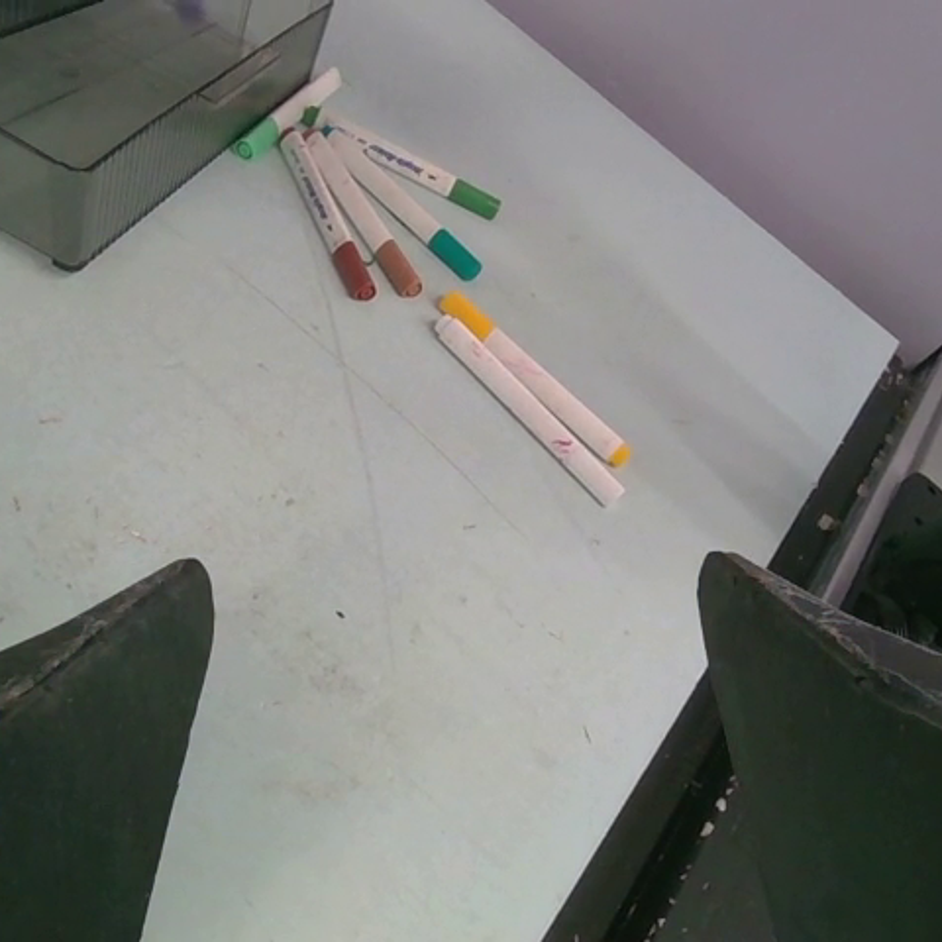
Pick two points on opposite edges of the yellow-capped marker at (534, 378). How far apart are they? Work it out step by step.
Actual size ≈ 12.2 cm
Endpoints: (445, 296), (626, 462)
Size in pixels = √((626 − 445)² + (462 − 296)²) = 246 px
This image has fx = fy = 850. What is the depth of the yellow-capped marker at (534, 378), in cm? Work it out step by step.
Depth = focal length × actual size / size in pixels = 850 × 12.2 / 246 = 42.2 cm
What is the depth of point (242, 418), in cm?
33.8
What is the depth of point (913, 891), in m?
0.079
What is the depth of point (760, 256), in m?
0.632
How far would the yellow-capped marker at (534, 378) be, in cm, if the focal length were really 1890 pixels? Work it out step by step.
Depth = focal length × actual size / size in pixels = 1890 × 12.2 / 246 = 93.7 cm
